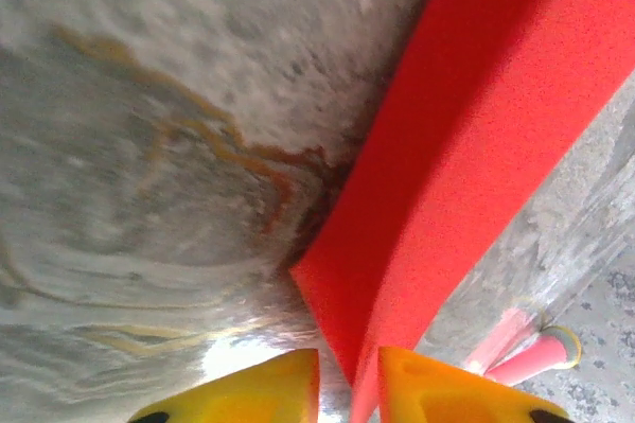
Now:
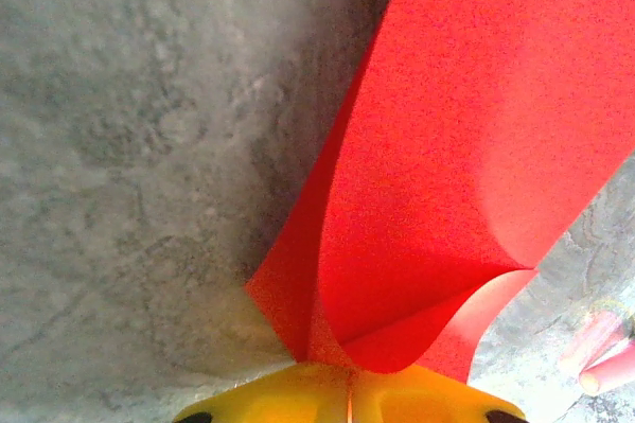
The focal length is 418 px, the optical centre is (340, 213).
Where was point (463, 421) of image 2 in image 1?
on the gripper
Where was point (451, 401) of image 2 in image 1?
on the gripper
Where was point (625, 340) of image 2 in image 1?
[535, 335]
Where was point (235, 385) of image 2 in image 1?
moved
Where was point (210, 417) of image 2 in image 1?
on the gripper
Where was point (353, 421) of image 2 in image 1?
on the gripper
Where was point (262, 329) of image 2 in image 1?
moved
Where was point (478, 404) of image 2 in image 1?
on the gripper
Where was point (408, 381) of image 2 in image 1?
on the gripper
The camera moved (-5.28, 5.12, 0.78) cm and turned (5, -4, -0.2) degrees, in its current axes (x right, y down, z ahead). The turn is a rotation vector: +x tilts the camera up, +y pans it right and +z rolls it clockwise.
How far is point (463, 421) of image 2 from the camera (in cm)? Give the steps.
Match in image 1: it moves with the camera, so can't triangulate
Depth ≈ 6.0 cm
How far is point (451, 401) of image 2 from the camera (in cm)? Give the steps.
Match in image 1: it moves with the camera, so can't triangulate
Depth ≈ 6.6 cm
